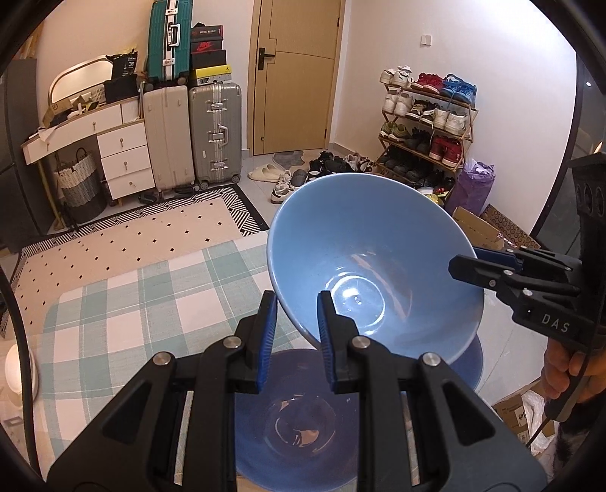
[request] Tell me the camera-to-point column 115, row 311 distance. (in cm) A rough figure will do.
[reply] 39
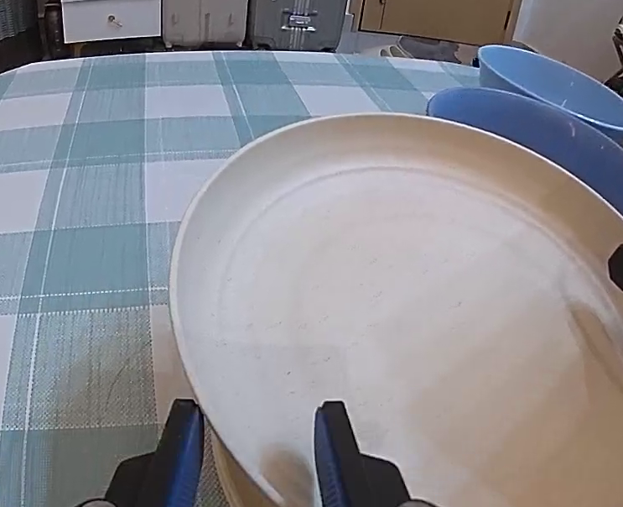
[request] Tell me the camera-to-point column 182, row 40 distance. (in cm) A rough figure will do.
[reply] 208
